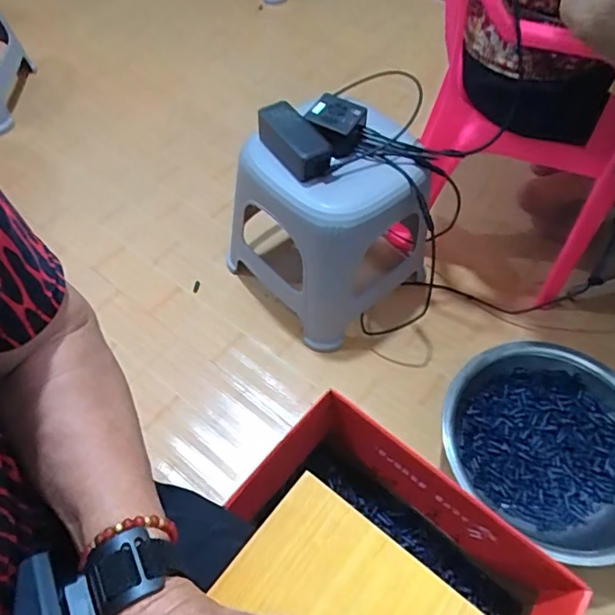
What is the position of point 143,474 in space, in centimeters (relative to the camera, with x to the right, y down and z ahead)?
(-10.0, 10.3, 32.9)

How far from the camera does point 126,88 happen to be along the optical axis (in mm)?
1463

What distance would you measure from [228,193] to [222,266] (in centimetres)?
18.7

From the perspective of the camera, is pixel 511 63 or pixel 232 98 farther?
pixel 232 98

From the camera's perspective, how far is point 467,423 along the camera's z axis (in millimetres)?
901

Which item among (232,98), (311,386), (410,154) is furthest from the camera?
(232,98)

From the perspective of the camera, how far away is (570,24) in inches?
23.91

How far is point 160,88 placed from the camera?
153.8 cm

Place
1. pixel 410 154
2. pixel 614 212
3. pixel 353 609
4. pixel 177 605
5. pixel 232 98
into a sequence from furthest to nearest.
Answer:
pixel 232 98 → pixel 614 212 → pixel 410 154 → pixel 353 609 → pixel 177 605

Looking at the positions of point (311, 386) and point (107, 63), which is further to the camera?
point (107, 63)

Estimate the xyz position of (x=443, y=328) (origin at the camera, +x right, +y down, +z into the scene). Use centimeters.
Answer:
(26.5, 4.2, 104.5)

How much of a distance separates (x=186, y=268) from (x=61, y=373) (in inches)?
31.03

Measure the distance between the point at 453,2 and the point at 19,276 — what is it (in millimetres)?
790

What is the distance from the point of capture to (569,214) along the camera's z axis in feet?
3.56

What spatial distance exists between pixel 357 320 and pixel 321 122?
37.5cm

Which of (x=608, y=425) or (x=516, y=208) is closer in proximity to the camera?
(x=608, y=425)

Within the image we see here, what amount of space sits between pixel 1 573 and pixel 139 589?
95mm

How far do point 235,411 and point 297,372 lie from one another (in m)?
0.13

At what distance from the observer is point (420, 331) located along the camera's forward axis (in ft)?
3.39

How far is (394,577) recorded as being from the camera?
33.0cm

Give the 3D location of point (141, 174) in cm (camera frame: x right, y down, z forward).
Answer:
(-39.4, -31.6, 127.5)

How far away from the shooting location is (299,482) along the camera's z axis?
0.36 meters

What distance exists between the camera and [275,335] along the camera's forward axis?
3.330 ft
